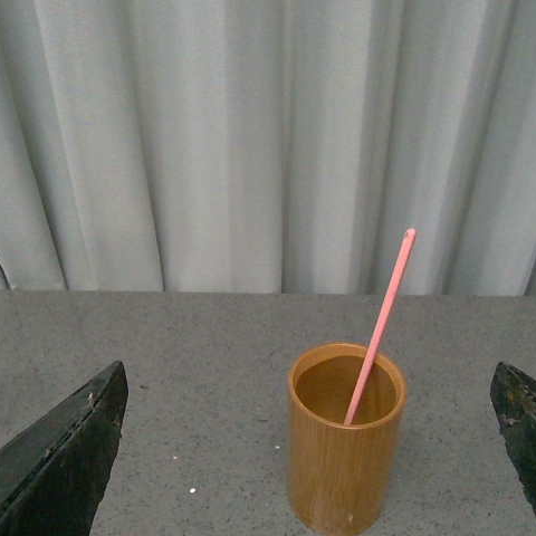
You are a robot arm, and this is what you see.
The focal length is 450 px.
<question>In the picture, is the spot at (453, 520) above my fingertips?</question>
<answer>No.</answer>
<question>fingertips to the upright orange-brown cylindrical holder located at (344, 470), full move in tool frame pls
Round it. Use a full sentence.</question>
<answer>Move the gripper 5 centimeters right, 19 centimeters down and 11 centimeters forward.</answer>
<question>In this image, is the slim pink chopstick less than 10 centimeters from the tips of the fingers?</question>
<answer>No.</answer>
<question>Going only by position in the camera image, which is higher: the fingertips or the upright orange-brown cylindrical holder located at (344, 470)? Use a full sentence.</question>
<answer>In the camera image, the fingertips appear higher than the upright orange-brown cylindrical holder located at (344, 470).</answer>
